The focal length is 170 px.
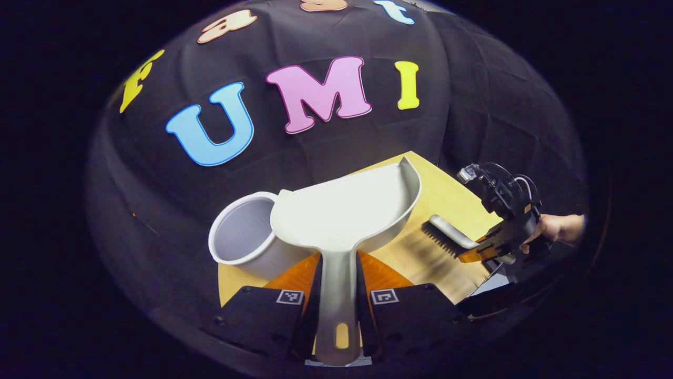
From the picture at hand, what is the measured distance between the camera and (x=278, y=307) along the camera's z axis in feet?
0.191

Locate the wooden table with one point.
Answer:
(447, 195)

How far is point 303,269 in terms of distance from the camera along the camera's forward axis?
0.108 metres

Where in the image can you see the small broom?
[447, 234]

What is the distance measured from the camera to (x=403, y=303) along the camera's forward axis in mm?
59

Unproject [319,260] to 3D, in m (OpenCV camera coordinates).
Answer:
(-0.013, 0.060, 0.122)

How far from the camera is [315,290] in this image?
85 millimetres

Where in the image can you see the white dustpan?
(347,211)

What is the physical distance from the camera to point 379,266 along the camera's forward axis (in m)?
0.108

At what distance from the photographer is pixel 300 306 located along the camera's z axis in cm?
6.1

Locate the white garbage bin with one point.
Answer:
(242,236)

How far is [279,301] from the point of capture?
6.3 centimetres

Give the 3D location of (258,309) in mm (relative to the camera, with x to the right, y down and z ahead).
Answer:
(-36, 62, 54)

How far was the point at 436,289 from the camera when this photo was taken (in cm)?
6.5
